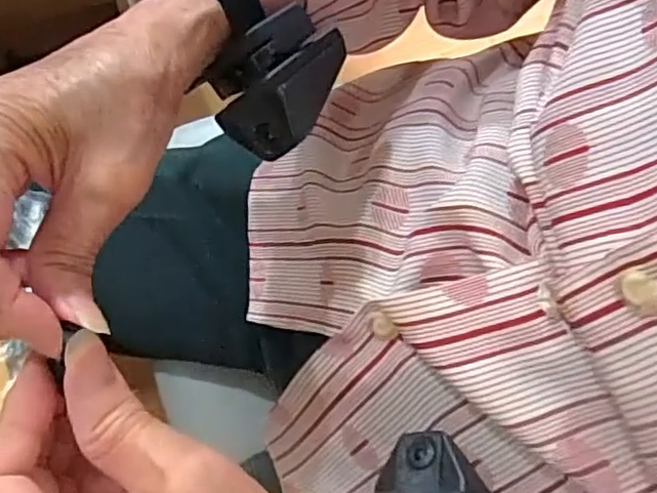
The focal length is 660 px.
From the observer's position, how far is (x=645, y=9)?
0.229 metres

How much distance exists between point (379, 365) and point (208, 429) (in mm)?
230

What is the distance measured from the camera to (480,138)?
30.2 cm

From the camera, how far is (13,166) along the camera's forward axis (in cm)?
17.5

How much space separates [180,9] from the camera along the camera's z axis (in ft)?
0.740

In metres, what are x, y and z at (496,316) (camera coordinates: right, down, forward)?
(0.059, 0.025, 0.265)

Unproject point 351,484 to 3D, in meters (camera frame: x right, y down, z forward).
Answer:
(0.007, 0.112, 0.334)

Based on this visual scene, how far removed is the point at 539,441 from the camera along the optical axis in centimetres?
26.0

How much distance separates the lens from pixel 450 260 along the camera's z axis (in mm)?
293

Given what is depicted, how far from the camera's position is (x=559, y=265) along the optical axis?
0.801 feet

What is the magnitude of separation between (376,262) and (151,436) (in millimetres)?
148

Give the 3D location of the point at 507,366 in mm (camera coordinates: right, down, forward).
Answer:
(63, 43, 264)

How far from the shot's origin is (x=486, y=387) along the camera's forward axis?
26.6 cm

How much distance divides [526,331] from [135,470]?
0.150 meters

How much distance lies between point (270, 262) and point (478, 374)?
162 mm

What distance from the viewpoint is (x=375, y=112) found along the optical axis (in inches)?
15.28
